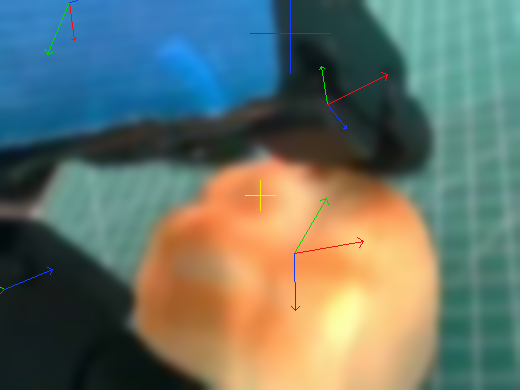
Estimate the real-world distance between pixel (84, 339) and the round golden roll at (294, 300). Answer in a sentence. That's roughly 4.7 centimeters.
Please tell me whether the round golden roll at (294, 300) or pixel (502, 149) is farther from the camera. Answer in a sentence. Pixel (502, 149) is more distant.
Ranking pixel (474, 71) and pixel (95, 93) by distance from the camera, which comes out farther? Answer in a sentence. Pixel (474, 71) sits farther back.
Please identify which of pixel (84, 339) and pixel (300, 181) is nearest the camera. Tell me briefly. Pixel (84, 339), it seems.
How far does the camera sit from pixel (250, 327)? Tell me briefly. 12.6 centimeters from the camera.
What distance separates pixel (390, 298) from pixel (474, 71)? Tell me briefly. 13.6 centimeters
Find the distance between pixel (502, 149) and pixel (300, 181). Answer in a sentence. I get 9.1 centimeters.
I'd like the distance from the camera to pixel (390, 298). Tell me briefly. Maybe 12.7 centimeters.
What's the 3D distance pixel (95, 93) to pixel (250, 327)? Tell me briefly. Roughly 7.2 centimeters in a straight line.
